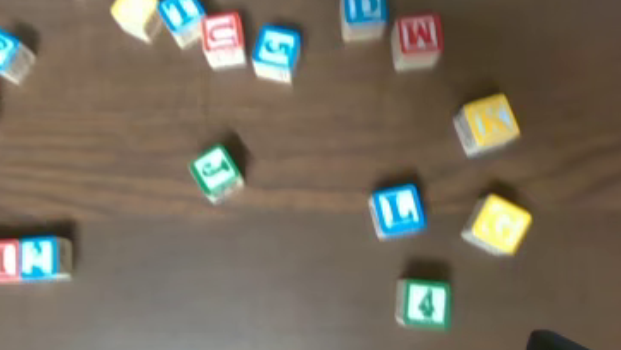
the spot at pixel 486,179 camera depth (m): 0.439
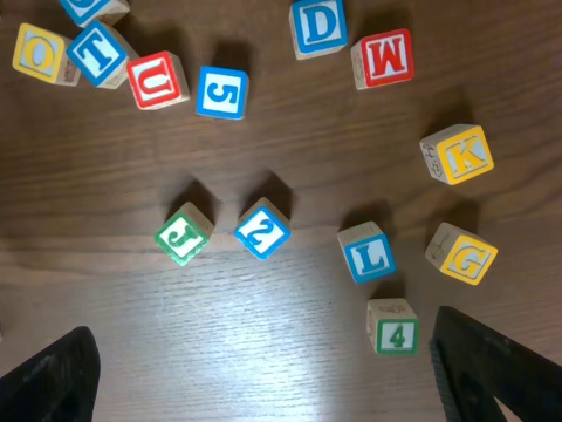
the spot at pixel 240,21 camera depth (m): 0.258
